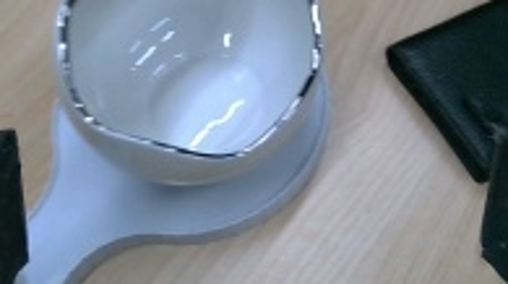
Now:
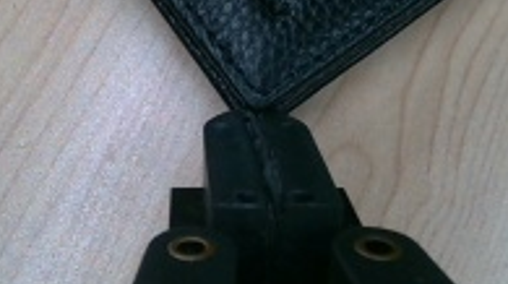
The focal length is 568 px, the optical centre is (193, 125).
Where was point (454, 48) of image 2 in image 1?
out of view
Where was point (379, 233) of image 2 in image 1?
on the gripper
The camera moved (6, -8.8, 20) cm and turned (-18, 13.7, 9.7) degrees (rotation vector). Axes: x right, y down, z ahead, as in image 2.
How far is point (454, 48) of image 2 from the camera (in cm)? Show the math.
In image 1: out of view, so can't triangulate
Estimated depth ≈ 12.1 cm
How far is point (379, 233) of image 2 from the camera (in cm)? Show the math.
In image 1: it moves with the camera, so can't triangulate
Estimated depth ≈ 7.5 cm
